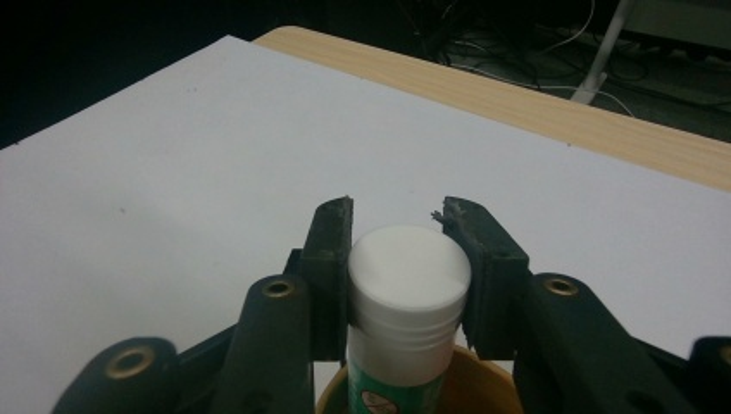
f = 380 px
Prompt: Is the spot at (571,168) nearer to the camera than the white cap seen at (411,276), or the other way round? Tell me briefly.
Response: It's the white cap seen at (411,276).

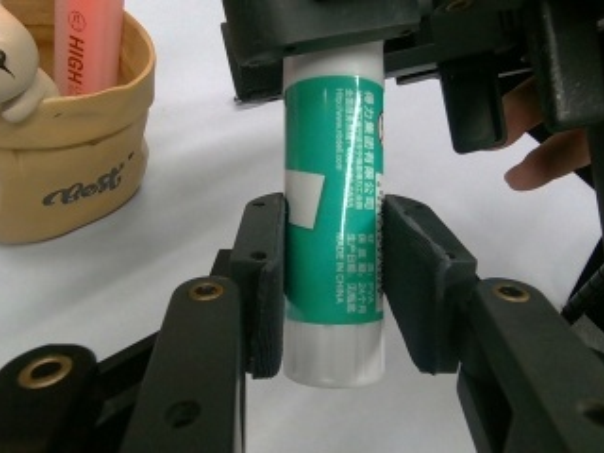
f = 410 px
Prompt: Is the spot at (100,212) nearer to the camera than the green glue stick seen at (335,142), or the other way round? Tell me briefly.
Response: It's the green glue stick seen at (335,142).

